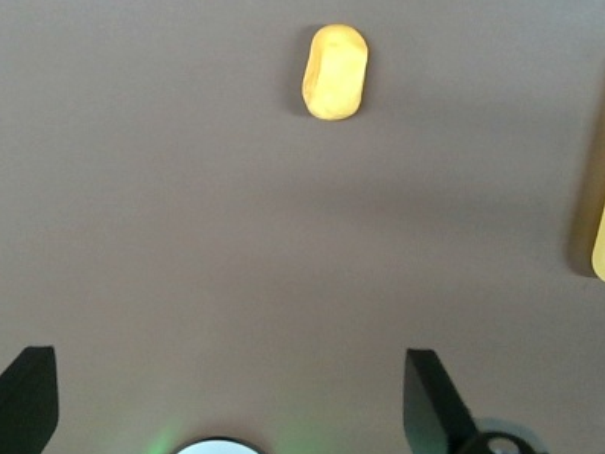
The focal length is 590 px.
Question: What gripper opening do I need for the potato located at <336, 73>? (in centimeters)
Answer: About 6.1 centimeters.

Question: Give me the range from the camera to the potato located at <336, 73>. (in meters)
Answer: About 0.564 meters.

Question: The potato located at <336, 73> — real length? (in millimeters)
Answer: About 94 millimeters.

